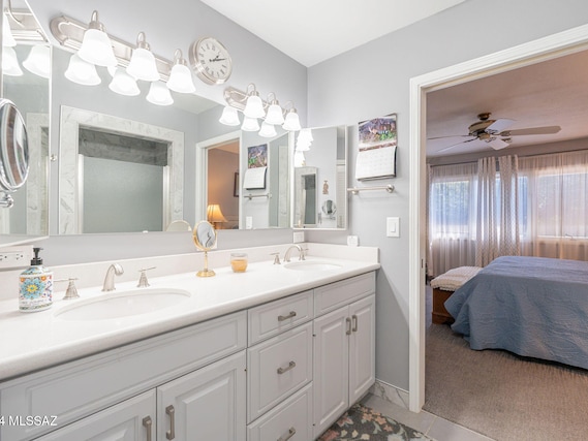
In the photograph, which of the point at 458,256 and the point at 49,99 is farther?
the point at 458,256

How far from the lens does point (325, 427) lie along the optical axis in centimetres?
152

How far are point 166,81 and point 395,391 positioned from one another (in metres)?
2.30

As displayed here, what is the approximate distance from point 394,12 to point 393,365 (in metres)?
2.21

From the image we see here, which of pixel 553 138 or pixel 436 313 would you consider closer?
pixel 436 313

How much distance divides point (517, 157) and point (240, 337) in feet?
19.2

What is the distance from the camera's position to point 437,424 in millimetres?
1688

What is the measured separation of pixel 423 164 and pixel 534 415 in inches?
65.3

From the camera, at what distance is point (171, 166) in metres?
1.55

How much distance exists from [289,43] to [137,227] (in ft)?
5.38

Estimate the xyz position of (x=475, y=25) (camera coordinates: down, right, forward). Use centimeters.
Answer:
(-107, 100, 160)

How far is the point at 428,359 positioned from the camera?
246 cm

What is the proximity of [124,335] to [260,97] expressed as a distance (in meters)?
1.75

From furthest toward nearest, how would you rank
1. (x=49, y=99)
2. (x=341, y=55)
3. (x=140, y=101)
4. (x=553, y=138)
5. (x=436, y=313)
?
(x=553, y=138) > (x=436, y=313) > (x=341, y=55) > (x=140, y=101) > (x=49, y=99)

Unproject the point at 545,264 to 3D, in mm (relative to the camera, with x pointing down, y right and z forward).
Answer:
(509, 2887, 3342)

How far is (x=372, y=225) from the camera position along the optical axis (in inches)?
80.1

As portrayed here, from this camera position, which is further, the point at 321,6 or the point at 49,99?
the point at 321,6

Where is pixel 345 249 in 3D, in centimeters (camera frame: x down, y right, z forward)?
(21, 38, 217)

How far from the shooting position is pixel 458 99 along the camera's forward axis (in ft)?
9.81

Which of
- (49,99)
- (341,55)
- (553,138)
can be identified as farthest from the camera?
(553,138)

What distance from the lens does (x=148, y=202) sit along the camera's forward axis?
1.48 meters

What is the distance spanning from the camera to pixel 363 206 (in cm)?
209

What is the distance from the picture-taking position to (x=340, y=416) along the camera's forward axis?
1.67 meters
